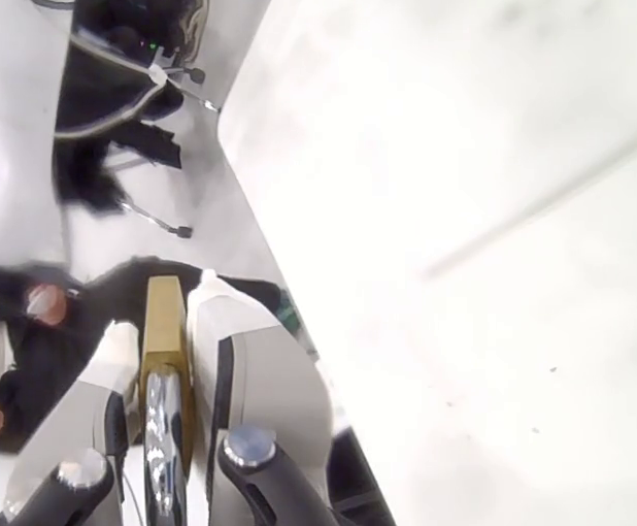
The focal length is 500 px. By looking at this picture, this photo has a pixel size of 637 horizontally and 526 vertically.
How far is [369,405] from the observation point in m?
0.374

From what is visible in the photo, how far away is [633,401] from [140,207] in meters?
2.335

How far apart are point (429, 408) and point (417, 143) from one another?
0.178 m

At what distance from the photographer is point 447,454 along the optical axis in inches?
12.50

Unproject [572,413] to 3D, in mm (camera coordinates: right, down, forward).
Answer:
(124, 75, 270)

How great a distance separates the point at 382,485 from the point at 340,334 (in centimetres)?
11.9

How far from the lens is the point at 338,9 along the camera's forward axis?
0.471m

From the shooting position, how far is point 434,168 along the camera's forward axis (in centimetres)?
36.2

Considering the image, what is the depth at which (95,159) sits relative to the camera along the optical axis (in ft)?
6.819

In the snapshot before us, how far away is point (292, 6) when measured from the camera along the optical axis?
53.3 cm

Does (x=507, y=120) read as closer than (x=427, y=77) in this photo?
Yes

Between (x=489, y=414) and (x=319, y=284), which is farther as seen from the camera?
(x=319, y=284)

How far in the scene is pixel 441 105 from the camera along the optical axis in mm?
366

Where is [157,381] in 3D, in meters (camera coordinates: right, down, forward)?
(-0.032, 0.024, 0.095)

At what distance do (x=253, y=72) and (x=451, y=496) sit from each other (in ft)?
1.556

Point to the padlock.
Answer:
(160, 333)

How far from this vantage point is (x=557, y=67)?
0.308 m
